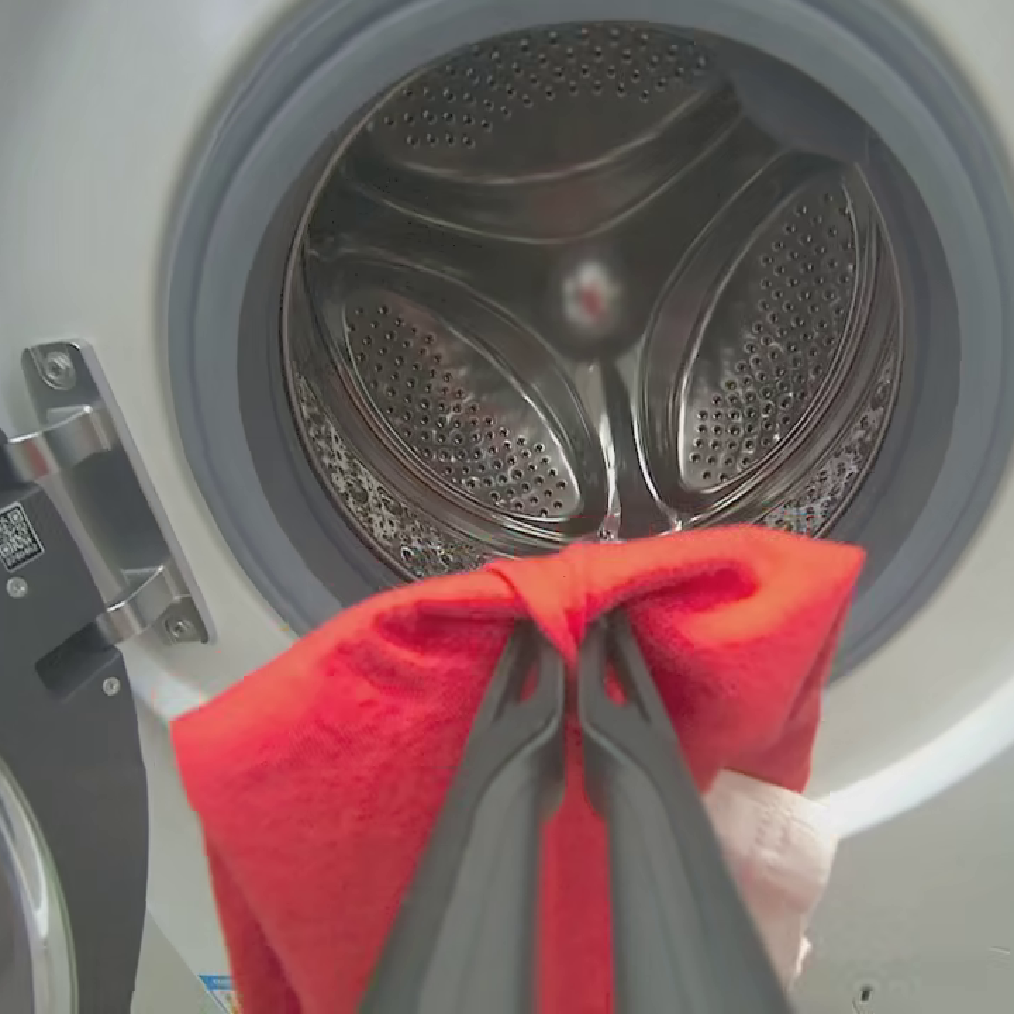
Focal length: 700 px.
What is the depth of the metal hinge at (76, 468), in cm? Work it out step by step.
True size ≈ 10.9 cm
Endpoints: (27, 351), (144, 630)
Apparent size = √((144 - 27)² + (630 - 351)²) = 303 px
Distance = focal length × true size / apparent size = 700 × 10.9 / 303 = 25.2 cm
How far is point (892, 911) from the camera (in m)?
0.353
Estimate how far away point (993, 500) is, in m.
0.254
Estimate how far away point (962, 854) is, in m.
0.329
